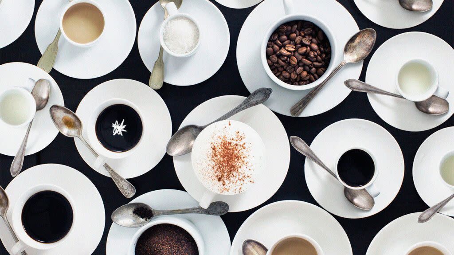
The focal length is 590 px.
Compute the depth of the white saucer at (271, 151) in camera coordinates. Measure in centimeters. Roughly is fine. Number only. 73
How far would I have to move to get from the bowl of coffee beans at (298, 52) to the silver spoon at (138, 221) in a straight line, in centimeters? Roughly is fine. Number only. 28
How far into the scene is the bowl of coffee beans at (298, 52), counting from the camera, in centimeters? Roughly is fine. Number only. 72
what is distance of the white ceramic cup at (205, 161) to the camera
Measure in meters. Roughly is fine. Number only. 0.70
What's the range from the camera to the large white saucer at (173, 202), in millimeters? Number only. 740
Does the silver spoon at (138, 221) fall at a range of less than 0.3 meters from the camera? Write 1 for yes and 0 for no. 0
